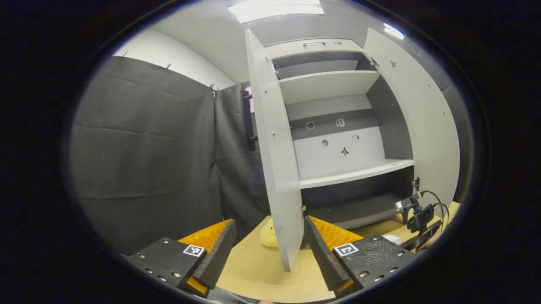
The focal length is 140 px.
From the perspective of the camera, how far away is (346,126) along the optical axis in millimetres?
654

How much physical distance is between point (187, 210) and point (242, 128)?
926 mm

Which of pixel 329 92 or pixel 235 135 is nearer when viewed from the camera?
pixel 329 92

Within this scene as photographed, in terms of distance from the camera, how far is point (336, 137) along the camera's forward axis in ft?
2.221

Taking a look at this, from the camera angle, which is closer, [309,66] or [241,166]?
[309,66]

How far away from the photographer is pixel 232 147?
1173 millimetres

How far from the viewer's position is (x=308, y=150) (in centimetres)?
73.6

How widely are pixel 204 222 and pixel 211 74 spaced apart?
234.7 cm

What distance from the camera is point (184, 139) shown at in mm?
931

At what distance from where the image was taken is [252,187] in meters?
1.130

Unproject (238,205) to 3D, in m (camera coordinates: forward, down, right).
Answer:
(1.144, 0.542, -0.290)

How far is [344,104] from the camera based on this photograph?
657 mm

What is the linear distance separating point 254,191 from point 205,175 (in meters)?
0.455

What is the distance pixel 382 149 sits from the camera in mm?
558

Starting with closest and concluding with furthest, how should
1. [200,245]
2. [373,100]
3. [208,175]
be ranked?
[200,245]
[373,100]
[208,175]

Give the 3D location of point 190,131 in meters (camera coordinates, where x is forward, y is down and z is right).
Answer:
(0.990, -0.223, -0.665)

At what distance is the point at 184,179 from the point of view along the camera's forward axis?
0.882 m

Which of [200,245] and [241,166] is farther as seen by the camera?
[241,166]

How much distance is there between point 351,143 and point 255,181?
32.03 inches

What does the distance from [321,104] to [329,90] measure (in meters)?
0.122

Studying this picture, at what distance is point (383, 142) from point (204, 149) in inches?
52.20

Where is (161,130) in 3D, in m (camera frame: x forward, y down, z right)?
(0.745, -0.197, -0.792)

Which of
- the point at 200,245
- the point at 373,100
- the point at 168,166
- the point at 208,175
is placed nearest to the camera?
the point at 200,245
